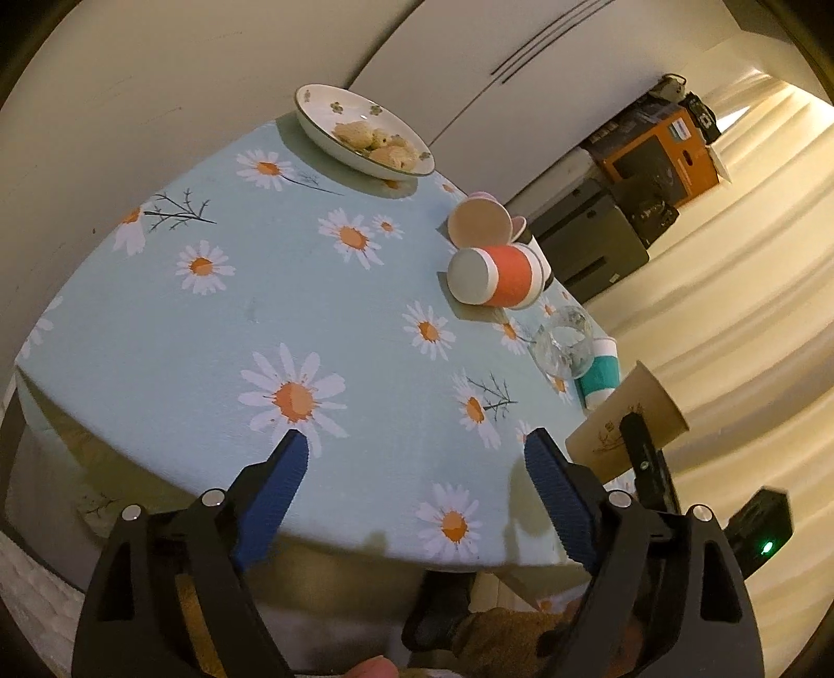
**To bring the brown paper cup at [595, 446] over to the orange-sleeved cup at [505, 276], does the robot need to move it down or up in the image?
a: down b: up**
b

**which direction in depth does the brown paper cup at [595, 446] travel to get to the teal-sleeved cup at [600, 379]: farther from the camera or closer to it?
a: closer b: farther**
b

**Is the orange-sleeved cup at [505, 276] thinner than 11 cm across?
a: No b: Yes**
b

**What camera-frame translation would place the teal-sleeved cup at [600, 379] exactly where the orange-sleeved cup at [505, 276] is (left/right, up/down, forward/back)?
a: 17.1 cm right, then 11.2 cm up, then 10.2 cm back b: 17.1 cm left, then 11.2 cm up, then 10.2 cm back c: 17.1 cm right, then 11.2 cm down, then 10.2 cm back d: 17.1 cm left, then 11.2 cm down, then 10.2 cm back**
b

**Centring the brown paper cup at [595, 446] horizontally in the frame: does it need to travel right or left?
a: right b: left**
b

